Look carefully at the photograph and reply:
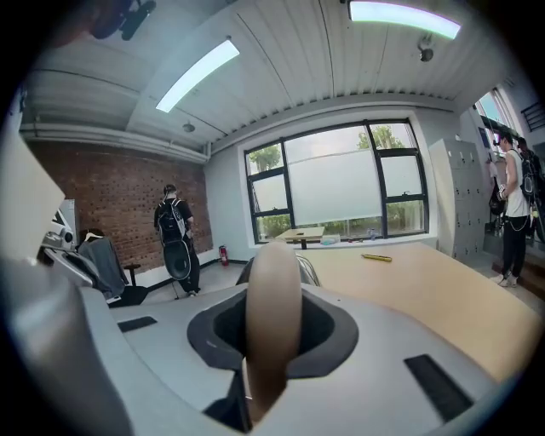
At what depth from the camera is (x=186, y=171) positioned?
2468 millimetres

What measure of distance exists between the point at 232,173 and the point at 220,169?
0.400 meters

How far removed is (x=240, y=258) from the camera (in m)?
2.819

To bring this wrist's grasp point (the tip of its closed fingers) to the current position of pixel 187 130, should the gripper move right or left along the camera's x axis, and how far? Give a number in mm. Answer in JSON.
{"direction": "left", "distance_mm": 1323}

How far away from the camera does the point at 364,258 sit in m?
0.605

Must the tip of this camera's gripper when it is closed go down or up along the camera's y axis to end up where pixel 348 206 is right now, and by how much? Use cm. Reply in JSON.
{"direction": "up", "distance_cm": 27.1}

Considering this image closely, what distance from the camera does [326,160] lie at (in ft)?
7.191

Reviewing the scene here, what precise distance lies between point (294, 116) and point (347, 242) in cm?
242.8

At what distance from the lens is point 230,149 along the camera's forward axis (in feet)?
8.543

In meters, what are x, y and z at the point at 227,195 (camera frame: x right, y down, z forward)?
(-1.048, -0.516, 2.745)

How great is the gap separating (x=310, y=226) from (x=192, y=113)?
296.3 centimetres

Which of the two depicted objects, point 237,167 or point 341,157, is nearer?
point 341,157

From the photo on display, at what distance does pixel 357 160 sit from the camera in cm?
197.9

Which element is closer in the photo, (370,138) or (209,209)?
(370,138)

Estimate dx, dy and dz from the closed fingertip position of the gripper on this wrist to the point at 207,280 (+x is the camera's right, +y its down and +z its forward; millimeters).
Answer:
(-1257, 1110, 2007)

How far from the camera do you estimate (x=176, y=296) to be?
151.4 centimetres

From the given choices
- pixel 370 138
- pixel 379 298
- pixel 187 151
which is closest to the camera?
pixel 379 298

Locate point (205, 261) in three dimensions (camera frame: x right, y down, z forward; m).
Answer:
(-1.635, 1.004, 2.748)

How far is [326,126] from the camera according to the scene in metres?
2.069

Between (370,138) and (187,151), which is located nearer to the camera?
(370,138)

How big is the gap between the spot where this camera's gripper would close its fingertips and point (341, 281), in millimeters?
488

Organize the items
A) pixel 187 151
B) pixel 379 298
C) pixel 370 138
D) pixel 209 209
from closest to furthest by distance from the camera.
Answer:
pixel 379 298 → pixel 370 138 → pixel 187 151 → pixel 209 209

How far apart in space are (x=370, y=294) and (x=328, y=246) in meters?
1.885

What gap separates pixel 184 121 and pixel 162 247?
2.323 m

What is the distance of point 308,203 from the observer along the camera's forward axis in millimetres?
2403

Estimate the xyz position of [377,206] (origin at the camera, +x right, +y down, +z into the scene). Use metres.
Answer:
(1.821, -0.214, 1.920)

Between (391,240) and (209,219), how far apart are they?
382.4cm
